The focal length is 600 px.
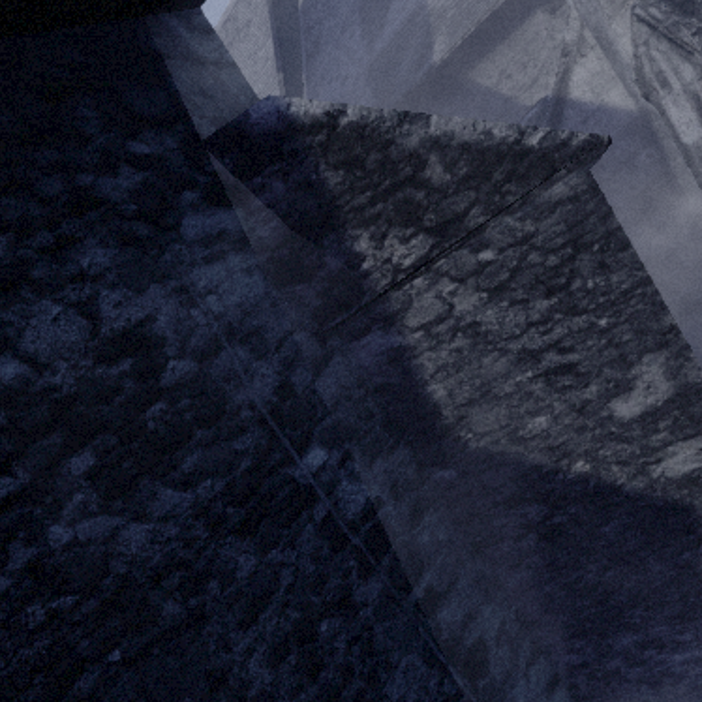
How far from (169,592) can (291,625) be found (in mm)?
681

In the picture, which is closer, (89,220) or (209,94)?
(89,220)

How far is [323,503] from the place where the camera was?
323 centimetres

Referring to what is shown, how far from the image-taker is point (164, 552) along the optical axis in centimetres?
252

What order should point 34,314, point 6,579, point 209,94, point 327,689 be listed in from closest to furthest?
point 6,579 → point 34,314 → point 327,689 → point 209,94

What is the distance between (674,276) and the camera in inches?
335

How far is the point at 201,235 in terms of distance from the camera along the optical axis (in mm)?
3379

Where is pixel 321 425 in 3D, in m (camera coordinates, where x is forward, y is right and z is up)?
(3.43, -0.18, -0.44)

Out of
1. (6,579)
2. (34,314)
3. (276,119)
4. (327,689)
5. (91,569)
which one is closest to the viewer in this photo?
(6,579)

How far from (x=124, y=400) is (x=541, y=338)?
92.3 inches

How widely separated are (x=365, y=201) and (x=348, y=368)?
95 cm

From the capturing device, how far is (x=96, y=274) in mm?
2850

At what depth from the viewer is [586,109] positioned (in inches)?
326

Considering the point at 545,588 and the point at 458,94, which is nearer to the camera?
the point at 545,588

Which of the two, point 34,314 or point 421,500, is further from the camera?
point 421,500

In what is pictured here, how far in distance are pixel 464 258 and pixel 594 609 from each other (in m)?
2.38

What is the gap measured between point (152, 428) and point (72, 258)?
2.95ft

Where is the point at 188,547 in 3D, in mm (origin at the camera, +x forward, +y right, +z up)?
(2609, -751, -910)

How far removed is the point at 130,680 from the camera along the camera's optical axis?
2209mm

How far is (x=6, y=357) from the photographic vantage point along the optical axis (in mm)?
2406

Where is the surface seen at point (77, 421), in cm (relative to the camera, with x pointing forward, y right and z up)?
(250, -121, -31)

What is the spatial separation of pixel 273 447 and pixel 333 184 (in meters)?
1.53

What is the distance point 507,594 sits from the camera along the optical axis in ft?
12.9
